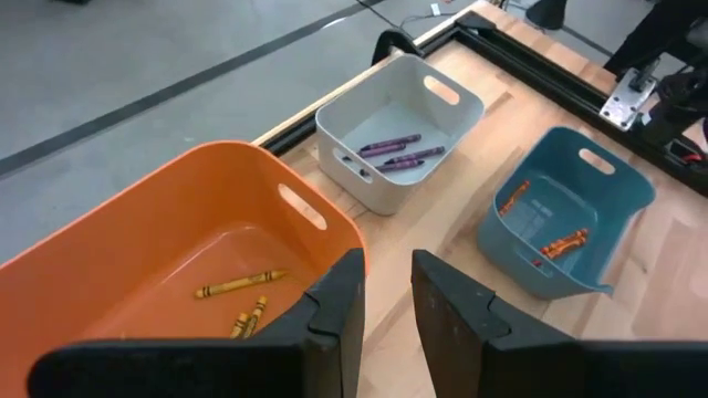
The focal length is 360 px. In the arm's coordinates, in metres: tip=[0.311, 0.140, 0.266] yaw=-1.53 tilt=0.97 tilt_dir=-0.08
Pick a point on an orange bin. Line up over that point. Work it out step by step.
Orange bin: at (144, 220)
Where the gripper would land: (321, 390)
Offset right in the image ~ -0.163 m
Offset up in the image ~ 0.115 m
Image right, in the arm's axes = (cos(yaw), sin(yaw)) = (cos(-1.53), sin(-1.53)) = (0.041, -0.999)
Image up, in the arm's axes = (-sin(yaw), cos(yaw)) = (0.999, 0.041)
Move = offset right * image right + offset up * image up = -0.163 * (0.041, -0.999) + 0.115 * (0.999, 0.041) = (0.108, 0.168) m
New position = tip + move = (0.311, 0.140) + (0.108, 0.168) = (0.419, 0.308) m
Length of the move = sqrt(0.108**2 + 0.168**2) = 0.200 m
Lined up already (within 0.02 m)? 0.200 >= 0.02, so no
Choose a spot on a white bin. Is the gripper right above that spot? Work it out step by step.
White bin: at (443, 100)
Where the gripper would land: (321, 390)
Offset right in the image ~ 0.144 m
Offset up in the image ~ 0.354 m
Image right, in the arm's axes = (cos(yaw), sin(yaw)) = (cos(-1.53), sin(-1.53)) = (0.041, -0.999)
Image up, in the arm's axes = (-sin(yaw), cos(yaw)) = (0.999, 0.041)
Move = offset right * image right + offset up * image up = 0.144 * (0.041, -0.999) + 0.354 * (0.999, 0.041) = (0.360, -0.129) m
New position = tip + move = (0.311, 0.140) + (0.360, -0.129) = (0.671, 0.011) m
Length of the move = sqrt(0.360**2 + (-0.129)**2) = 0.382 m
Lined up (within 0.02 m)? 0.382 >= 0.02, so no
